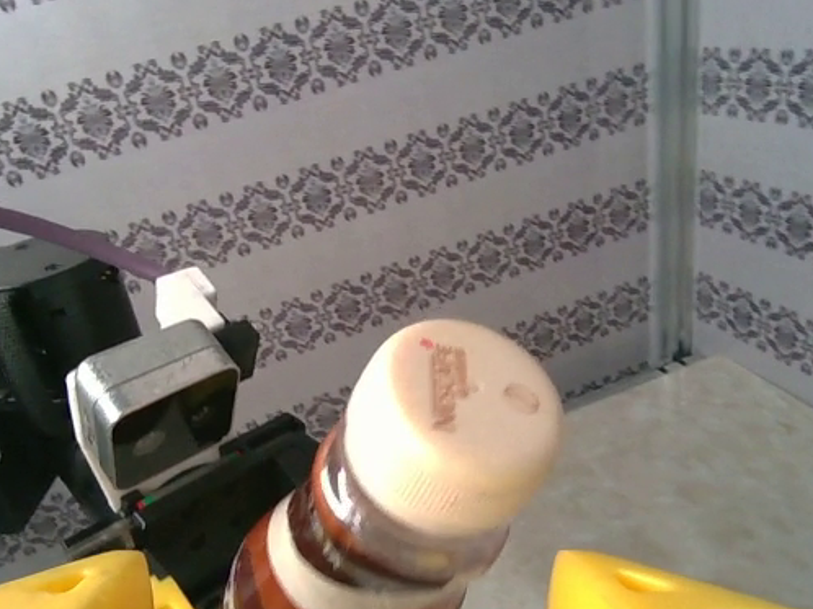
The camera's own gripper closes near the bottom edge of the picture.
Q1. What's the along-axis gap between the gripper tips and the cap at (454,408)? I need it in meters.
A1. 0.012 meters.

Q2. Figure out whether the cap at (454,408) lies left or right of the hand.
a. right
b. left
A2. a.

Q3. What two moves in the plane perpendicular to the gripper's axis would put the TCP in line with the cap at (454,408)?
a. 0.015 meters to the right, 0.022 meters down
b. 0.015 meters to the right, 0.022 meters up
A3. b.

